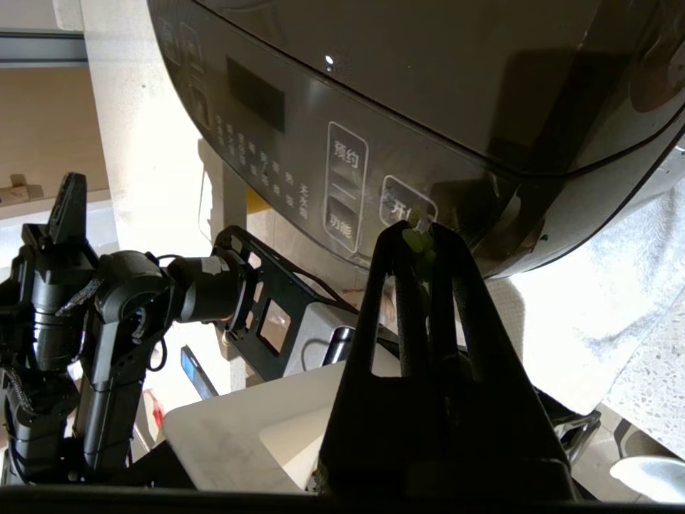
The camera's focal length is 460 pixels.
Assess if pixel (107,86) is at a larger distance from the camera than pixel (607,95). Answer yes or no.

yes

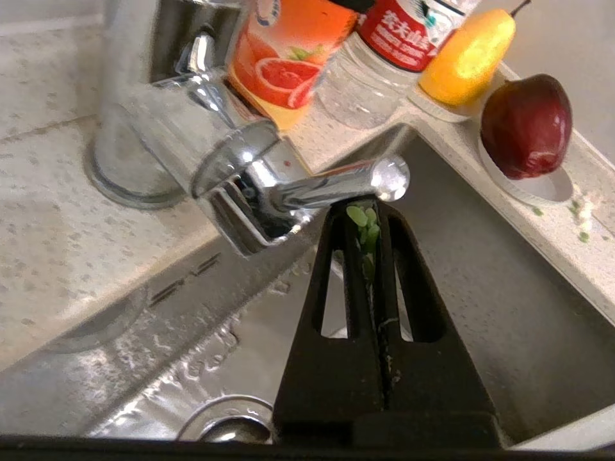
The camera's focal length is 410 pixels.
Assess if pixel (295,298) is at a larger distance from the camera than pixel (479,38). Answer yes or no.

yes

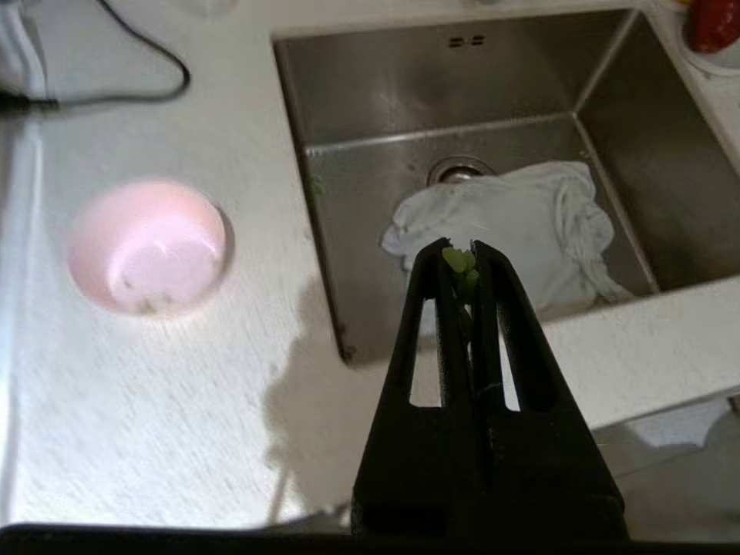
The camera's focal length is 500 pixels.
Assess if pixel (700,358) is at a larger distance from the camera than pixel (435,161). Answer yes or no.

no

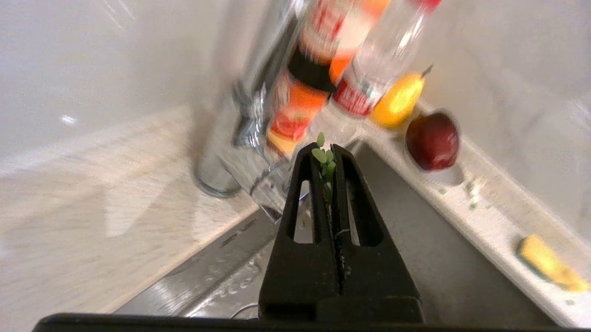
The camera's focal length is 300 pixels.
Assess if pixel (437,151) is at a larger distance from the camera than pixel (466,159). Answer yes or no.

no

